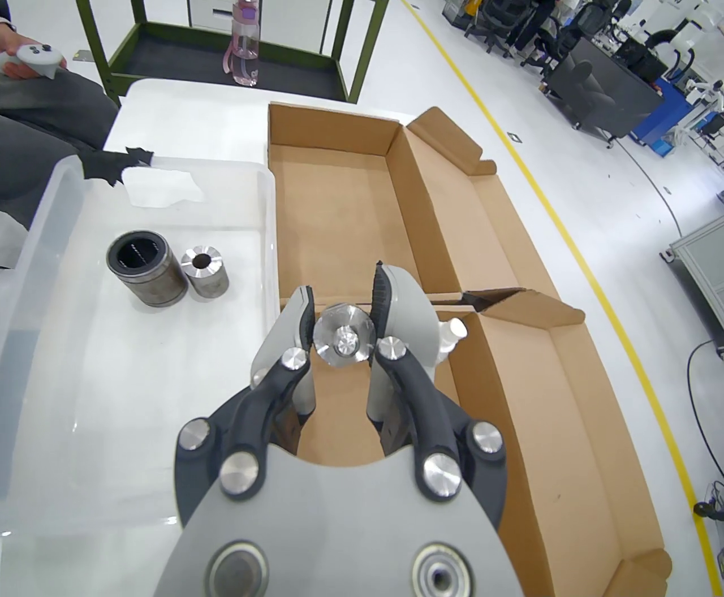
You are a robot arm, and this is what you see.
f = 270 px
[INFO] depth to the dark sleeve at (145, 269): 24 centimeters
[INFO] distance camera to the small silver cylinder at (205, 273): 27 centimeters
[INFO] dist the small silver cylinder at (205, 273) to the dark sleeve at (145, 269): 5 centimeters
